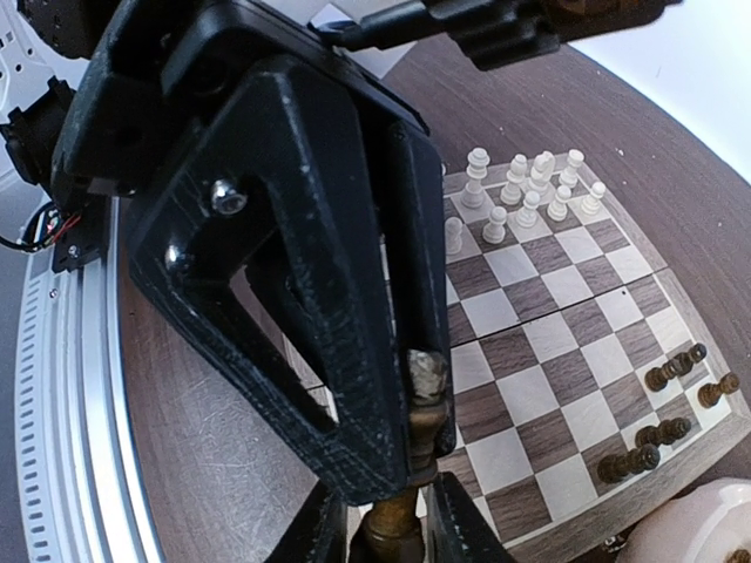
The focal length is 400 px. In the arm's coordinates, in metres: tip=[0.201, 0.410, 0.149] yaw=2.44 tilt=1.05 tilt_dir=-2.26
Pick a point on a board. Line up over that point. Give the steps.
Board: at (552, 305)
Where the gripper would land: (387, 491)
Offset right in the image ≈ 0.106 m
Offset up in the image ≈ 0.120 m
Image right, in the arm's axes = (cos(yaw), sin(yaw)) = (cos(2.44), sin(2.44)) = (-0.764, 0.645)
Image up, in the arm's axes = (-sin(yaw), cos(yaw)) = (-0.645, -0.764)
Move = offset right · image right + offset up · image up = 0.106 · (-0.764, 0.645) + 0.120 · (-0.645, -0.764) = (-0.158, -0.023) m
New position = tip + move = (0.201, 0.410) + (-0.158, -0.023) = (0.043, 0.387) m
Length of the move = √((-0.158)² + (-0.023)²) = 0.160 m
Already lined up (within 0.02 m)? 0.160 ≥ 0.02, so no
